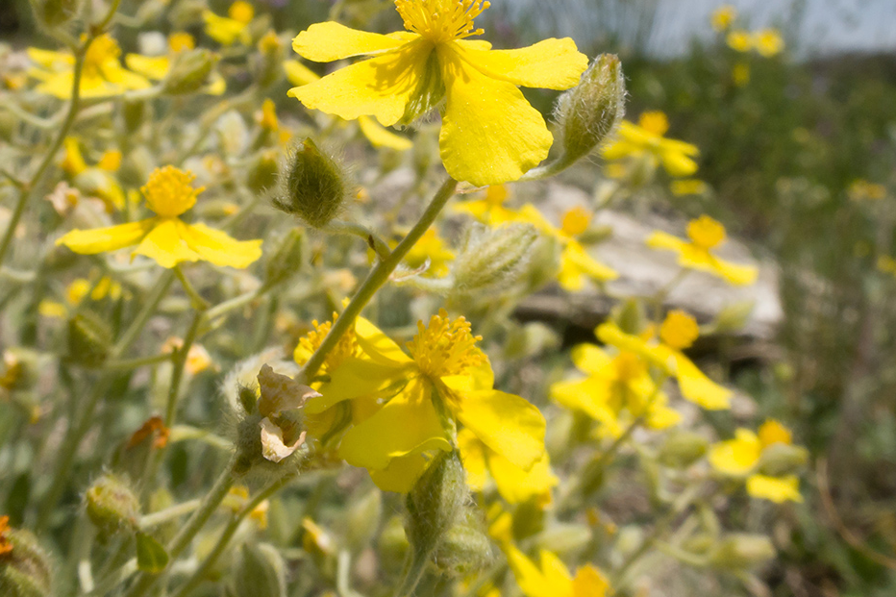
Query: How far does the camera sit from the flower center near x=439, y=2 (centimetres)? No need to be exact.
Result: 8 cm
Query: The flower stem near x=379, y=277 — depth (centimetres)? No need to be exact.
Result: 7 cm
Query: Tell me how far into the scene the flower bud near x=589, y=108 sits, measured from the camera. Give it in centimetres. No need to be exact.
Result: 8 cm
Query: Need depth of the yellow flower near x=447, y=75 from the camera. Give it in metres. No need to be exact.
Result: 0.08 m
